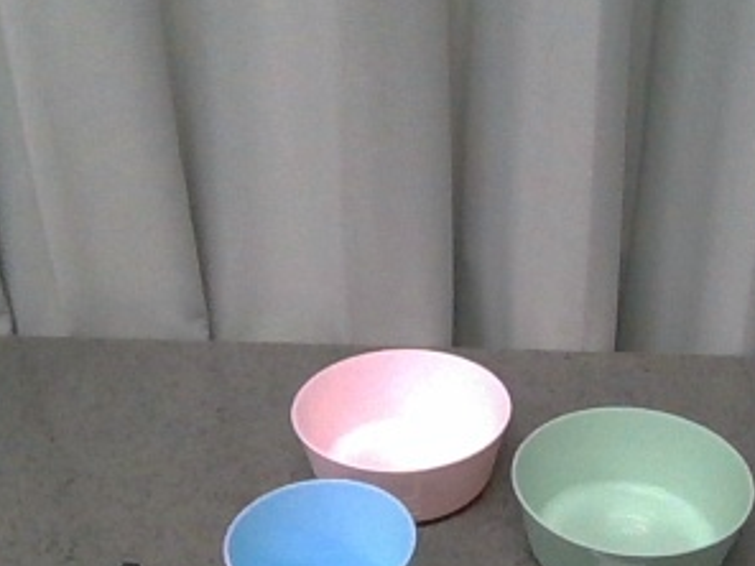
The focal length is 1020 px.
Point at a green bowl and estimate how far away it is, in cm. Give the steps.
Pixel: (633, 498)
Edges: (524, 508), (751, 508)
Span in pixels = 751 − 524 = 227 px
True span ≈ 11.4 cm
Depth = focal length × true span ÷ span in pixels = 1020 × 11.4 ÷ 227 = 51.2 cm
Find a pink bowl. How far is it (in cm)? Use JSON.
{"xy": [406, 421], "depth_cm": 60.9}
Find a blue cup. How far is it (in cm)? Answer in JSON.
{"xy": [317, 554], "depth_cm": 45.0}
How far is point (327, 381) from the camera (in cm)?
58.6
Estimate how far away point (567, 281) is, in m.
0.687
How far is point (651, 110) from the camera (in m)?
0.659
